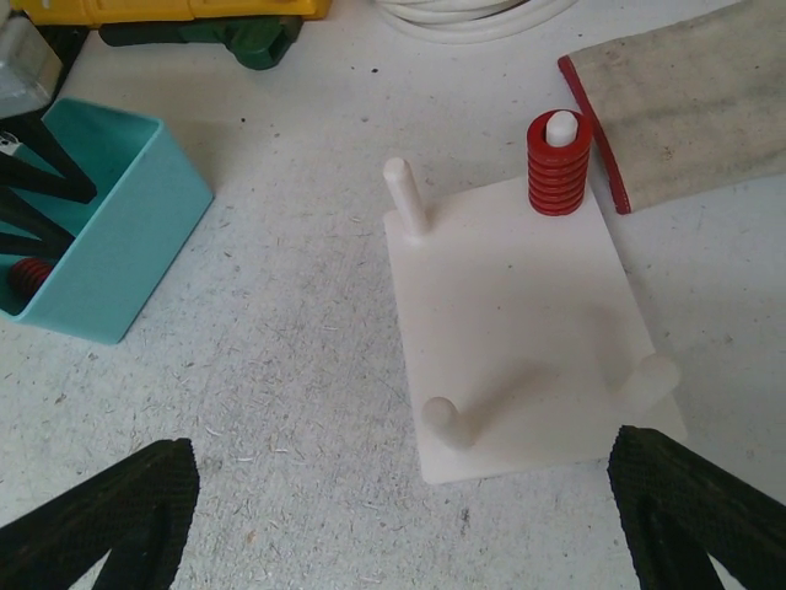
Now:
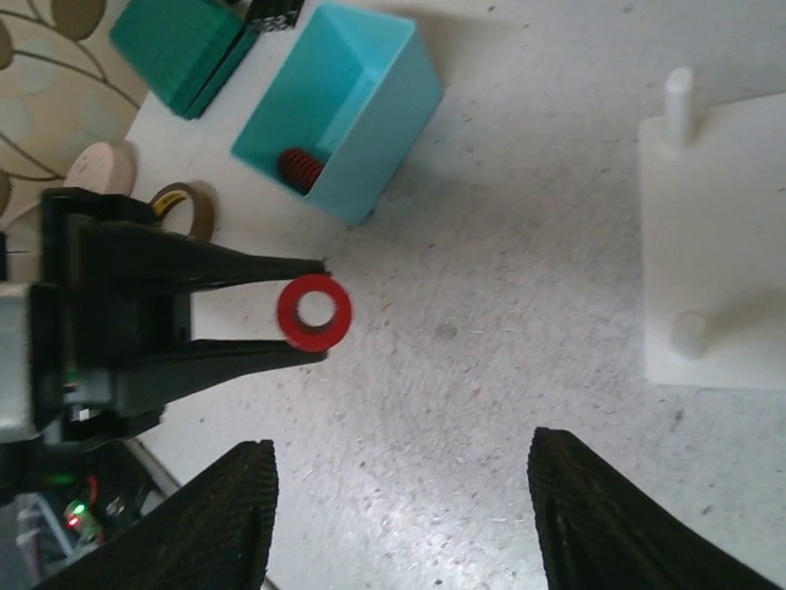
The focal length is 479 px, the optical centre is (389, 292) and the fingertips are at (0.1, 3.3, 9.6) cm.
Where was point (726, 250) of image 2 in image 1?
[475, 327]
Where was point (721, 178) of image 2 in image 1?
[459, 261]
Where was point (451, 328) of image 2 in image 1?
[216, 461]
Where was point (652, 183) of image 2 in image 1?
[401, 270]
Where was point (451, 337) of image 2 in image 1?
[216, 471]
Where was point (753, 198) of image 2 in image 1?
[487, 276]
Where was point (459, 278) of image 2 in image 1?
[223, 397]
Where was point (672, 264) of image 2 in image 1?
[431, 349]
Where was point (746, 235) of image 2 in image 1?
[489, 311]
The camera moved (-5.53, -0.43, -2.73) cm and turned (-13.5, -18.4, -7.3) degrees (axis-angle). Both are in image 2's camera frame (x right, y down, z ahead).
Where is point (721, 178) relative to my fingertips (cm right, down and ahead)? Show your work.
Match in image 1: (459, 261)
Lens distortion: small
With the camera's turn undone = (459, 261) rotated by (13.5, 18.4, 7.3) degrees = (650, 154)
Parallax in x = 650 - 721 = -71 px
Pixels from centre = 650 - 389 = 261 px
Depth = (focal length * move right - pixels from centre * move ahead) / parallax = (479 * (-5.53) - 261 * (-2.73)) / (-71) = (-2648.87 - (-712.53)) / (-71) = -1936.34 / (-71) = 27.3 cm
Right of the camera ≈ 19.2 cm
Down from the camera ≈ -6.6 cm
Offset = (right, down, depth) - fingertips = (19.2, -6.6, 27.3) - (0.1, 3.3, 9.6) = (19.1, -9.9, 17.7) cm
Is that point where the fingertips would close? no
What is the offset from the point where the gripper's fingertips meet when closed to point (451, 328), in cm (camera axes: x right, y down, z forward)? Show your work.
Match in image 1: (216, 461)
Lens distortion: small
With the camera's turn undone = (216, 461) rotated by (13.5, 18.4, 7.3) degrees = (370, 324)
Parallax in x = 370 - 451 = -81 px
Pixels from centre = 370 - 389 = -19 px
Depth = (focal length * move right - pixels from centre * move ahead) / parallax = (479 * (-5.53) - (-19) * (-2.73)) / (-81) = (-2648.87 - 51.87) / (-81) = -2700.74 / (-81) = 33.3 cm
Right of the camera = (x - centre x) * depth / focal length = (451 - 389) * 33.3 / 479 = 4.3 cm
Down from the camera = (y - centre y) * depth / focal length = (328 - 292) * 33.3 / 479 = 2.5 cm
Offset = (right, down, depth) - fingertips = (4.3, 2.5, 33.3) - (0.1, 3.3, 9.6) = (4.2, -0.8, 23.7) cm
Is that point where the fingertips would close? no
